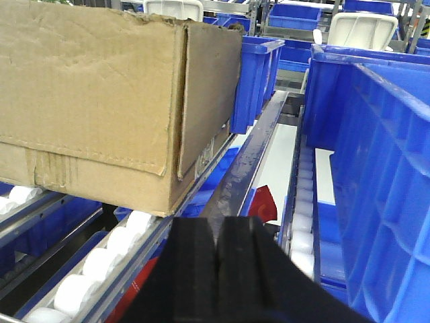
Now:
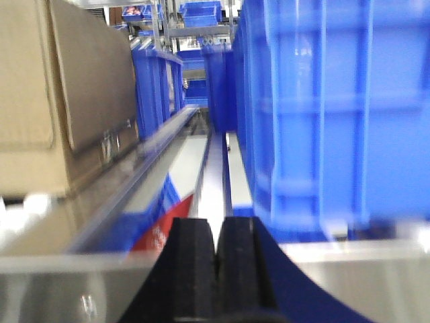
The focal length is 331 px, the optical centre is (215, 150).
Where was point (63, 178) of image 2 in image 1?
[165, 206]
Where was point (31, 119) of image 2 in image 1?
[149, 149]
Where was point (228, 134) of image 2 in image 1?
[320, 149]
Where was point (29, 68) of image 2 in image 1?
[157, 103]
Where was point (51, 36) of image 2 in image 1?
[182, 72]
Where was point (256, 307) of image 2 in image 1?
on the gripper
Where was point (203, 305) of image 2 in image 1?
on the gripper
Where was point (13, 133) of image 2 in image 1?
[129, 157]
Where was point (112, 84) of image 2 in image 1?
[219, 93]
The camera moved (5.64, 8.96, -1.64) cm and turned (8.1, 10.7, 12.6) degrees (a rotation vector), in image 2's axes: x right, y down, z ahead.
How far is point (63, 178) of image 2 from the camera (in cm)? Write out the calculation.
Match in image 1: (165, 206)
Lens distortion: small
Corrected for the turn = (165, 206) rotated by (-8.1, -10.7, -12.6) degrees = (117, 277)
Parallax in y = 277 - 178 = 99 px
Pixels from centre = 277 - 150 = 127 px
Depth = (focal length * move down - pixels from centre * move ahead) / parallax = (331 * 8.96 - 127 * (-1.64)) / 99 = (2965.76 - (-208.28)) / 99 = 3174.04 / 99 = 32.1 cm
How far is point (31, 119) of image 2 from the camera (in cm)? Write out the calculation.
Match in image 1: (149, 149)
Lens distortion: small
Corrected for the turn = (149, 149) rotated by (-8.1, -10.7, -12.6) degrees = (87, 220)
Parallax in y = 220 - 119 = 101 px
Pixels from centre = 220 - 150 = 70 px
Depth = (focal length * move down - pixels from centre * move ahead) / parallax = (331 * 8.96 - 70 * (-1.64)) / 101 = (2965.76 - (-114.8)) / 101 = 3080.56 / 101 = 30.5 cm
